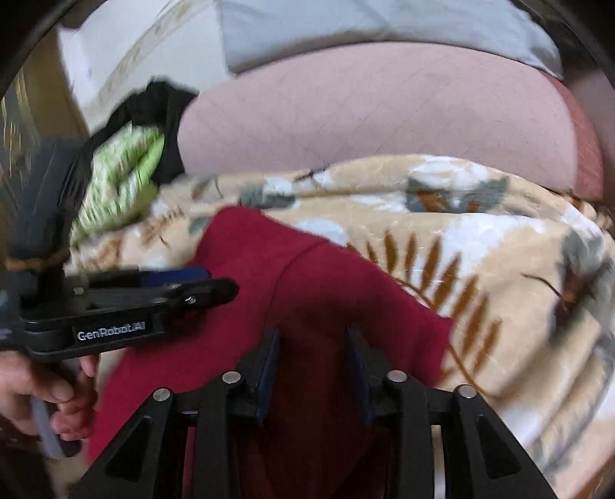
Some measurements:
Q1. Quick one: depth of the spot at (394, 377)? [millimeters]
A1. 74 millimeters

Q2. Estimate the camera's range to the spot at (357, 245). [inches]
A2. 7.2 inches

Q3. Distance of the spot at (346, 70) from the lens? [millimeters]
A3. 210 millimeters

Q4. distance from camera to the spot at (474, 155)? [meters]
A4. 0.184 meters

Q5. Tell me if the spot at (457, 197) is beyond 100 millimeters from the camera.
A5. yes

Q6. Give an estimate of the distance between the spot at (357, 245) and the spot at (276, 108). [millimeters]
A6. 222 millimeters

